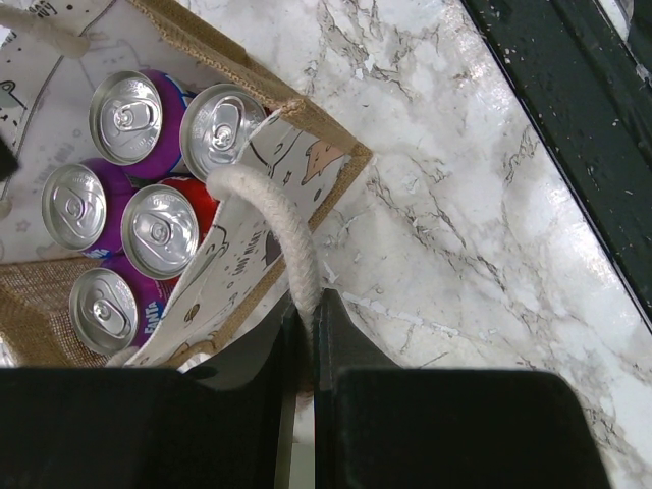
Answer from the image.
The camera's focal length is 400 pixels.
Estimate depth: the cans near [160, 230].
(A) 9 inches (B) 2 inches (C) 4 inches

A

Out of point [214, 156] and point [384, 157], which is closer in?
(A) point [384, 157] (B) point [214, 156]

B

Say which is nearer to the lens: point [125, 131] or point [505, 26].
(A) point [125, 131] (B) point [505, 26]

A

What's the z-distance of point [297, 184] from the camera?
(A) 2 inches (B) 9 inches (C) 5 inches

B

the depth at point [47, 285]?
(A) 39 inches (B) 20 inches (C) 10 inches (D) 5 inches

C

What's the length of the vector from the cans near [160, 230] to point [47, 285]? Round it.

4 inches

